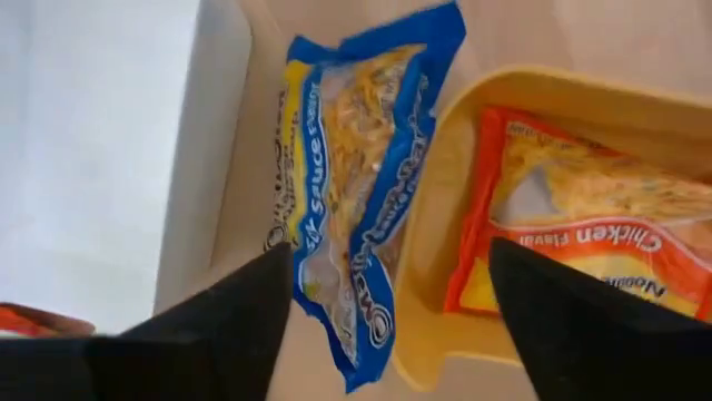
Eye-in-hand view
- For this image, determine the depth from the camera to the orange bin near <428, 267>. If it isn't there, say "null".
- 9.1 inches
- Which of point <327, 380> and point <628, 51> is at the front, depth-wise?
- point <628, 51>
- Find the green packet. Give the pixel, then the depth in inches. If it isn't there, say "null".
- null
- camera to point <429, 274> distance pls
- 9.1 inches
